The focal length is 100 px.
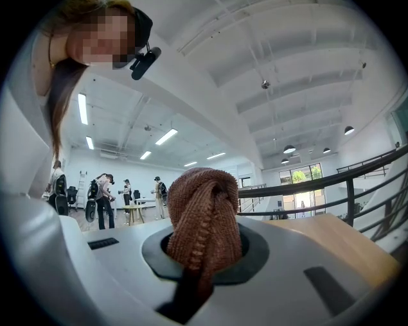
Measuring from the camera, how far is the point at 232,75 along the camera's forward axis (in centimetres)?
199.9

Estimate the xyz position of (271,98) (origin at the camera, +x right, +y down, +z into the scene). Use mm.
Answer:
(2409, -2354, 2651)

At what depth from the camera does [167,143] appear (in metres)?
5.07

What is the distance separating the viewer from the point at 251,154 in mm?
4185

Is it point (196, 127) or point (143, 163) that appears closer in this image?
point (196, 127)

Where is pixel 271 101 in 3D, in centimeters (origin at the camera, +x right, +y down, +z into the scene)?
(244.6, -226.9, 277.4)

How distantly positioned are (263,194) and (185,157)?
21.111 feet

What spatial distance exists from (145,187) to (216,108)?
20.710 feet

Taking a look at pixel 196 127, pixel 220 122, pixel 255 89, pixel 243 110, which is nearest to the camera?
pixel 220 122

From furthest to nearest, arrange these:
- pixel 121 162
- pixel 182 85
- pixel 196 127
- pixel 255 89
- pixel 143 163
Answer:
pixel 143 163 > pixel 121 162 > pixel 196 127 > pixel 255 89 > pixel 182 85

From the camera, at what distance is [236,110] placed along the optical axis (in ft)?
11.17

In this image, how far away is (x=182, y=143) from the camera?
5.24 meters

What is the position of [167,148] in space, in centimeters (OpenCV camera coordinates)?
(-212.8, -85.5, 551.1)

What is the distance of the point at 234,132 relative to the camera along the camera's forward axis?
8.810 feet

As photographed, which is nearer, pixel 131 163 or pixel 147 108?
pixel 147 108

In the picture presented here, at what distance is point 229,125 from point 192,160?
4899mm

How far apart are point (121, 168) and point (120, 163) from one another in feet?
0.90

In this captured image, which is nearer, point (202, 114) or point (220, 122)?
point (202, 114)

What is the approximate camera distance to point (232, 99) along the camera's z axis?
295.1cm

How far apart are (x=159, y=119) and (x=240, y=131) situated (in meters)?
2.98

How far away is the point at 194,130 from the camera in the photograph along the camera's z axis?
419.6 centimetres

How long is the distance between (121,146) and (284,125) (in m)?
8.74

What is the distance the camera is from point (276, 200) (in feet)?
20.83
